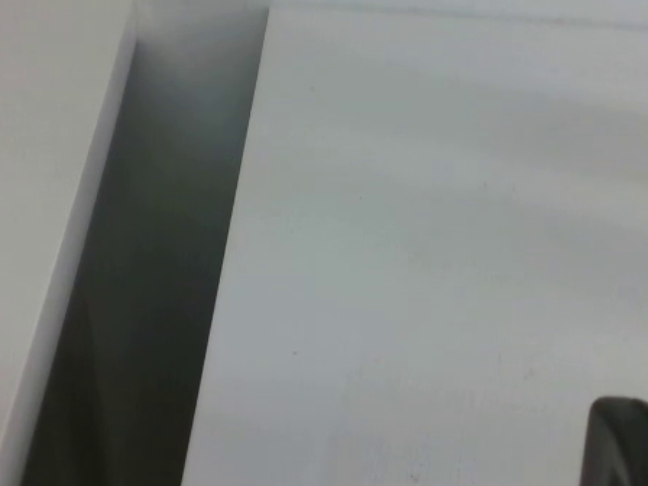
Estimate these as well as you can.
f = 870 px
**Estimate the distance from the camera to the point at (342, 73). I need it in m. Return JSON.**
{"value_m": 0.527}

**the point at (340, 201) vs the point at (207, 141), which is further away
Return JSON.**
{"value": "point at (207, 141)"}

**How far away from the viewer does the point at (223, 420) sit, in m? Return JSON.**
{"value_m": 0.315}

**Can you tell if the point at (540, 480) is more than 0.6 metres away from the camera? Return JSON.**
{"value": false}

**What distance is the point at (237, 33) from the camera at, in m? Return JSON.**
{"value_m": 0.613}

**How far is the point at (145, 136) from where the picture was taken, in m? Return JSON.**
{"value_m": 0.669}

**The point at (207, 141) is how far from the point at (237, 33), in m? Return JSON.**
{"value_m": 0.094}

